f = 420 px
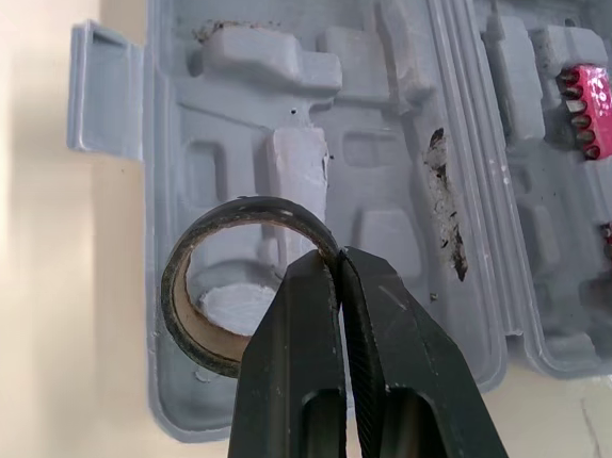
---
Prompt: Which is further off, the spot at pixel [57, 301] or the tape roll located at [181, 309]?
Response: The spot at pixel [57, 301]

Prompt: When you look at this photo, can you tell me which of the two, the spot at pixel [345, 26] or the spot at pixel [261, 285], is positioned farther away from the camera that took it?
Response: The spot at pixel [345, 26]

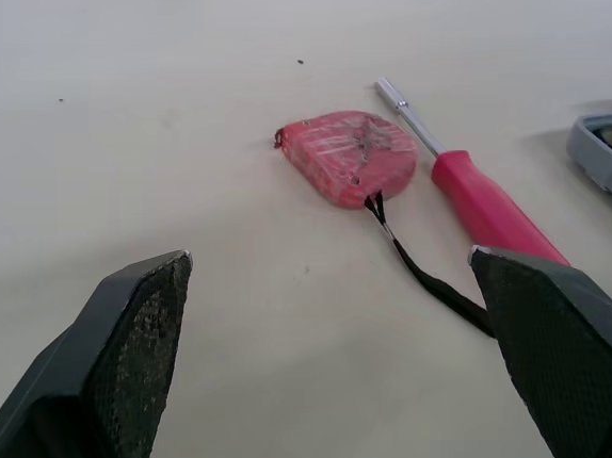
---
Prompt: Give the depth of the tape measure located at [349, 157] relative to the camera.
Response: 181 mm

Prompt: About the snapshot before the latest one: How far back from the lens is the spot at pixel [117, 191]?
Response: 135 mm

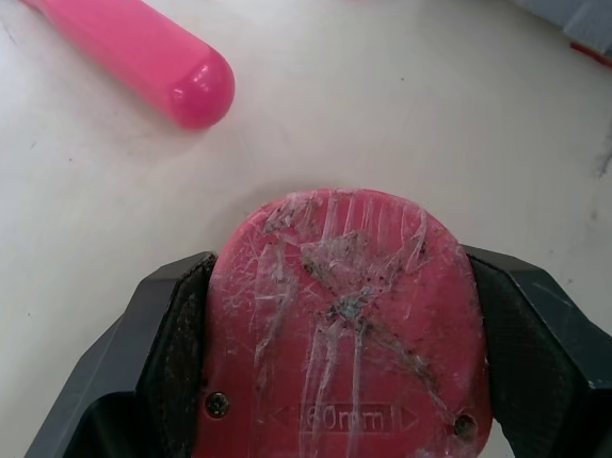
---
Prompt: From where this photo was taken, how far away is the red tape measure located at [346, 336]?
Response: 80 mm

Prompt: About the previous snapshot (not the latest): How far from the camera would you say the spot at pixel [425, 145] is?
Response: 216 mm

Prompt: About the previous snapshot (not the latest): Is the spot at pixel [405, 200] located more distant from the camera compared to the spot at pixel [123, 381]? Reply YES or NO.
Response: YES

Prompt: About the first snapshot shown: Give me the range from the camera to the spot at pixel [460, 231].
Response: 154 mm

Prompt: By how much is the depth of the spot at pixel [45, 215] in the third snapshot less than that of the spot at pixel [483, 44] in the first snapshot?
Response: 61 mm

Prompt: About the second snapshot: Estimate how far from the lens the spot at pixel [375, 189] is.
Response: 175 mm

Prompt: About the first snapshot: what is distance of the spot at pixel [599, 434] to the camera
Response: 161 mm

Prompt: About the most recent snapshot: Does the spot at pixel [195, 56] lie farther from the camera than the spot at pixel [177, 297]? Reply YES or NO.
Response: YES

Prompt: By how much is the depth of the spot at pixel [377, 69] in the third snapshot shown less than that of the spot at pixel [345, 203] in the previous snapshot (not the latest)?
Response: 50 mm

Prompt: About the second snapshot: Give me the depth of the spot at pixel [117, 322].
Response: 65 mm

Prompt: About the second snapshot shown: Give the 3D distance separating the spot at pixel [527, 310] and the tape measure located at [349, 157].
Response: 112 mm

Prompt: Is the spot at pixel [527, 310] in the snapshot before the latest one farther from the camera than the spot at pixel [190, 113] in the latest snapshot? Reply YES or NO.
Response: NO

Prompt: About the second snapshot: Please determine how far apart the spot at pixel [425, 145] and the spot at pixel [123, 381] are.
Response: 188 mm

